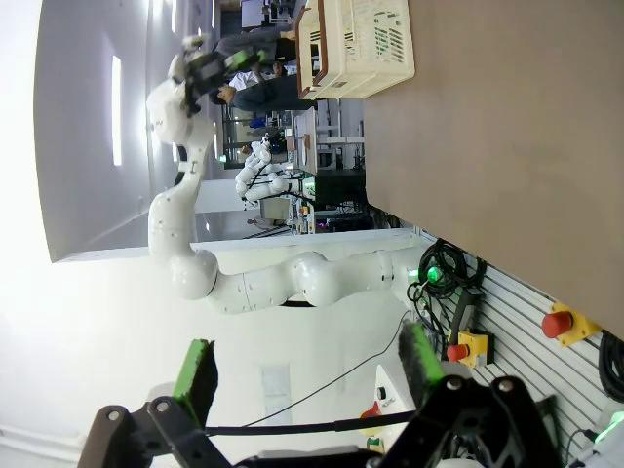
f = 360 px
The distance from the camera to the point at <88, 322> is 107 centimeters.
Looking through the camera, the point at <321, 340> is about 112 centimeters away.
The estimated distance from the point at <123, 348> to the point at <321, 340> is 69 centimeters.
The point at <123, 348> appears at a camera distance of 108 centimeters.
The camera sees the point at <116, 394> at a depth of 110 centimeters.
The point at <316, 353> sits 113 centimeters from the camera.
